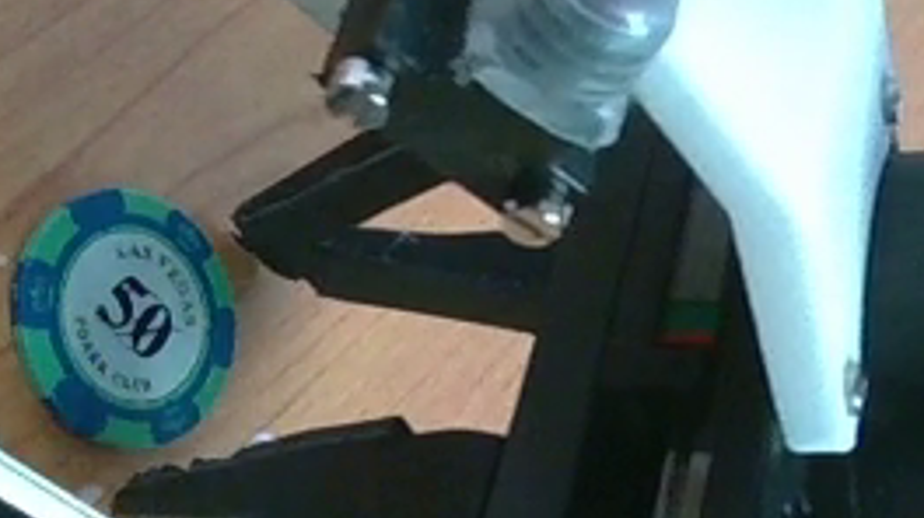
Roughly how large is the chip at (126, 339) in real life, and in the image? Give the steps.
Physical size ≈ 4.0 cm
Edges: (126, 190), (126, 446)
Size in the image = 446 − 190 = 256 px
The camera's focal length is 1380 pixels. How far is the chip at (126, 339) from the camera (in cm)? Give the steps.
Distance from the camera = focal length × physical size ÷ size in the image = 1380 × 4.0 ÷ 256 = 21.6 cm
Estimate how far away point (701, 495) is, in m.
0.137
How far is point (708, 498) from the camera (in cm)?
13.5
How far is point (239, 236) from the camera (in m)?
0.221
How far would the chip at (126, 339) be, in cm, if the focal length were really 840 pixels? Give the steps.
Distance from the camera = focal length × physical size ÷ size in the image = 840 × 4.0 ÷ 256 = 13.1 cm
